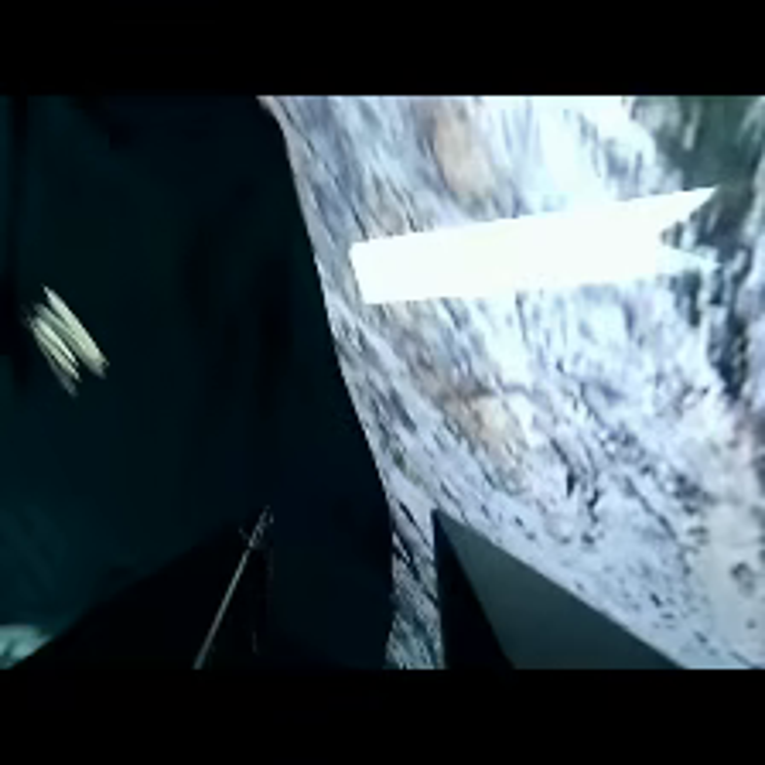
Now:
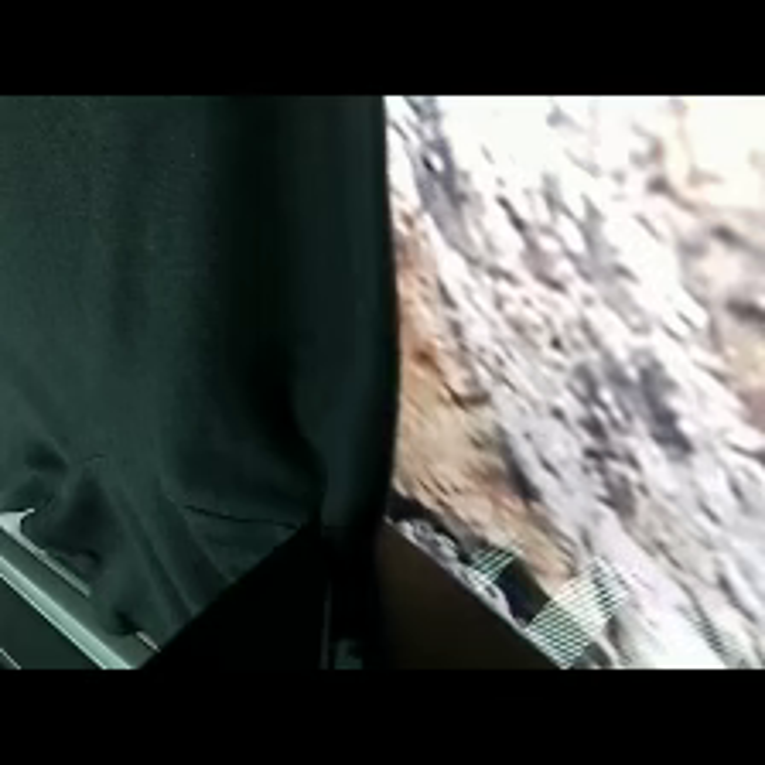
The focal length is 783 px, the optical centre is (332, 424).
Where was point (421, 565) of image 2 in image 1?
on the gripper
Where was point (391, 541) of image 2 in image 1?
on the gripper
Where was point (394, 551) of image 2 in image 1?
on the gripper
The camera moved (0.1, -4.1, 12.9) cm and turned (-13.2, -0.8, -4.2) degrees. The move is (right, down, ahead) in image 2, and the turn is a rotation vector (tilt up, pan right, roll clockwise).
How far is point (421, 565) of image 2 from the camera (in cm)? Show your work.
Same point in image 1: it moves with the camera, so can't triangulate
Depth by eye ≈ 13.4 cm
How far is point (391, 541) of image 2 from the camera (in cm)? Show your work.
Same point in image 1: it moves with the camera, so can't triangulate
Depth by eye ≈ 14.3 cm
